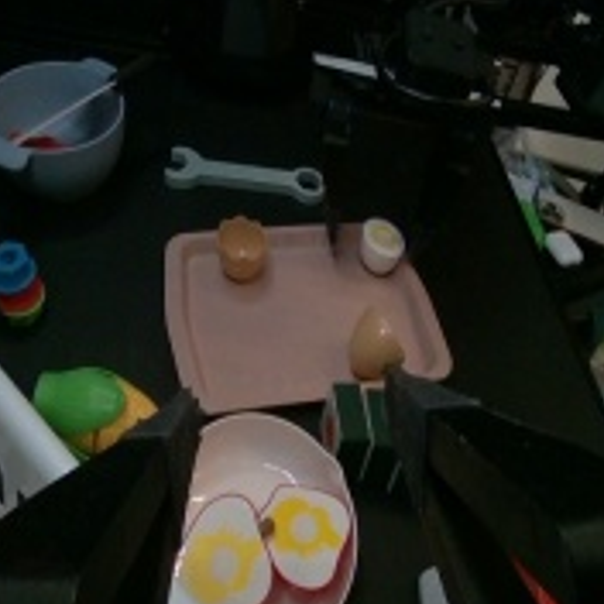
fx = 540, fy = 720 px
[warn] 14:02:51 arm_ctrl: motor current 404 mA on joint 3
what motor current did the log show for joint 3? 404 mA
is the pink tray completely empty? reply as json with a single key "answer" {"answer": "no"}
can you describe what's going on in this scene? a gripper is reaching over a dark table with a bunch of toys on it. there's a pink tray holding toy egg pieces, and a pale pink dish with a halved toy fruit that's white and yellow inside. a wrench, a grey bowl and some colourful toys sit around them.
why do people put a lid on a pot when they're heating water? it traps the heat so the water boils faster.
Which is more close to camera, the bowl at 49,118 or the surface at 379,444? surface at 379,444
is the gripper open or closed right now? it's open
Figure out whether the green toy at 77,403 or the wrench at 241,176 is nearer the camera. green toy
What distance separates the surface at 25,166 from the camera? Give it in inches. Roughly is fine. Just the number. 17
